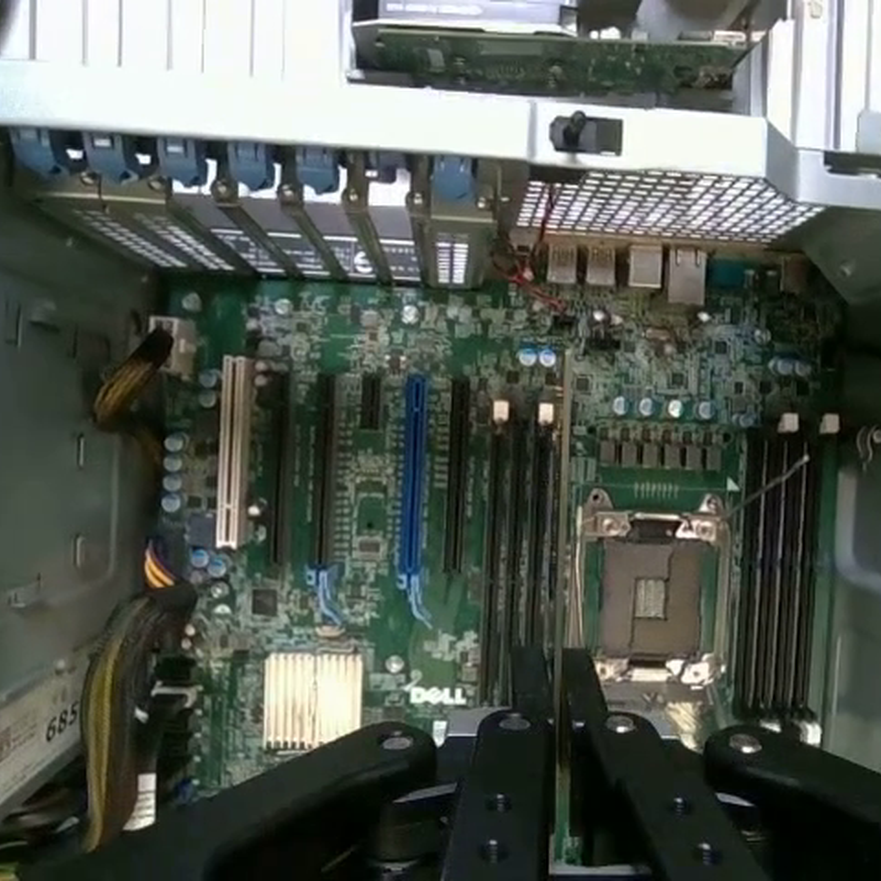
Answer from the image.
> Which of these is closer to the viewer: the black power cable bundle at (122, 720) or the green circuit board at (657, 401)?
the black power cable bundle
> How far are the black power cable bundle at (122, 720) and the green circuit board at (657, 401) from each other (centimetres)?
26.1 cm
